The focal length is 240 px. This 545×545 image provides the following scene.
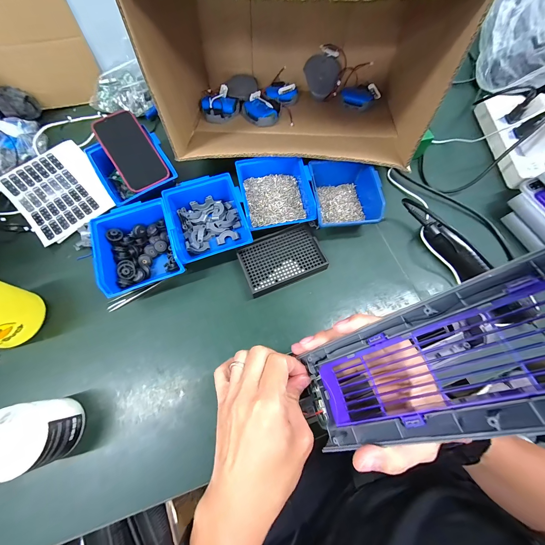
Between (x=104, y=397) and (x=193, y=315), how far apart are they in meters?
0.164

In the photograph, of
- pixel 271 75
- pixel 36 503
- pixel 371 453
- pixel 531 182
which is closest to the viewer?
pixel 371 453

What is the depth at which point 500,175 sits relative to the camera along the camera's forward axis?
1.642ft

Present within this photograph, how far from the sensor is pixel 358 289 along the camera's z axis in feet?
1.316

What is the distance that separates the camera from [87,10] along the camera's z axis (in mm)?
485

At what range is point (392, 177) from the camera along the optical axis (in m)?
0.499

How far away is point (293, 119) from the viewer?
0.514 meters

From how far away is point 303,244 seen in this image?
422mm

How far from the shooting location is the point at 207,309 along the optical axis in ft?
1.302

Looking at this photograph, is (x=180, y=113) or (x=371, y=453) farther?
(x=180, y=113)

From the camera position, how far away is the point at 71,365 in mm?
361

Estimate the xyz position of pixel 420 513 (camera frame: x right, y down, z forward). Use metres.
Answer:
(0.188, 0.305, 0.309)

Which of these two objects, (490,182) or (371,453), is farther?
(490,182)

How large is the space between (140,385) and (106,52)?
0.693 meters

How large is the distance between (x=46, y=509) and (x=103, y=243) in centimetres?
36.3

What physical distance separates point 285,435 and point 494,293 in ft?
0.589

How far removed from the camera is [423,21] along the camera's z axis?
0.428 meters

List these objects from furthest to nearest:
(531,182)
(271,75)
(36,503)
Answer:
(271,75) > (531,182) > (36,503)

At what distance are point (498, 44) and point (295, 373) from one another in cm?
85.5

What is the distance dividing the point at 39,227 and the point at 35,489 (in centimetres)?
41.1

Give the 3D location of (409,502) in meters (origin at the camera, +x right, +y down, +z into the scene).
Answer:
(0.181, 0.304, 0.323)

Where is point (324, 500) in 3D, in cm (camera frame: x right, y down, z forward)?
(8.1, 35.8, 38.4)

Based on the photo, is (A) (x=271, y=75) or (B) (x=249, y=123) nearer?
(B) (x=249, y=123)
